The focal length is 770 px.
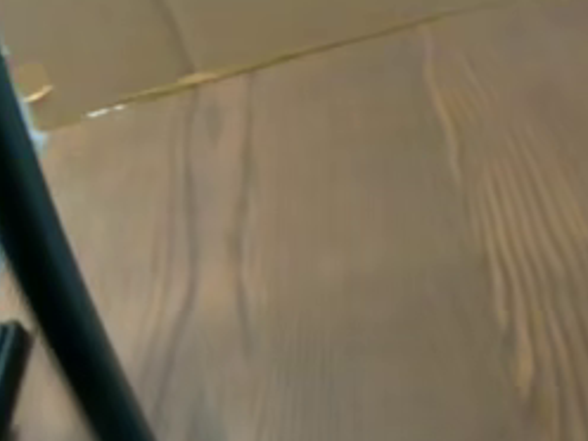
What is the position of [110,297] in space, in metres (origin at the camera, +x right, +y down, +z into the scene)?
(-0.164, 0.069, 0.679)

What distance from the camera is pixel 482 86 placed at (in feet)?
2.470

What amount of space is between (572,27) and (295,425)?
19.85 inches

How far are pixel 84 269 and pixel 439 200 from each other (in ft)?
1.094

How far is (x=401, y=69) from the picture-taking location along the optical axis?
817mm

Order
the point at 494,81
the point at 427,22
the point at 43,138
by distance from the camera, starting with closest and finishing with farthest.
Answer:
1. the point at 494,81
2. the point at 427,22
3. the point at 43,138

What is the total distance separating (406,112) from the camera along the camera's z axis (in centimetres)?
75.8

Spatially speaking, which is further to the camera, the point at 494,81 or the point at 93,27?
the point at 93,27

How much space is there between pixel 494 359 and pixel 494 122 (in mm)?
270

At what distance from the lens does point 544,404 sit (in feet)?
1.564

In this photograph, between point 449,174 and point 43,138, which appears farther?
point 43,138

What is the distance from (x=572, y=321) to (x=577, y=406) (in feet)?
0.225

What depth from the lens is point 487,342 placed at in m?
0.524

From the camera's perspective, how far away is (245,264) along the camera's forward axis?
0.659 meters

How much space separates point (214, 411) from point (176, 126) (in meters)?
0.412

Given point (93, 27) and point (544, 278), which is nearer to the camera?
point (544, 278)

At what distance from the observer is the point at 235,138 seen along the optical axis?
31.95 inches

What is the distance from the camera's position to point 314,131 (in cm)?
78.0

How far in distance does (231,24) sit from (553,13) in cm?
34.6

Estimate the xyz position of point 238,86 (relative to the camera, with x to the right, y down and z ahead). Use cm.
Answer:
(-6.4, -15.2, 89.3)

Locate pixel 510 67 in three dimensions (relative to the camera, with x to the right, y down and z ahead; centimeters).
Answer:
(20.8, -14.6, 76.2)

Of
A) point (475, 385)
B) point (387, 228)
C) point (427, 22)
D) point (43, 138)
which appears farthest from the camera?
point (43, 138)

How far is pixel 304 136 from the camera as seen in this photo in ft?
2.551
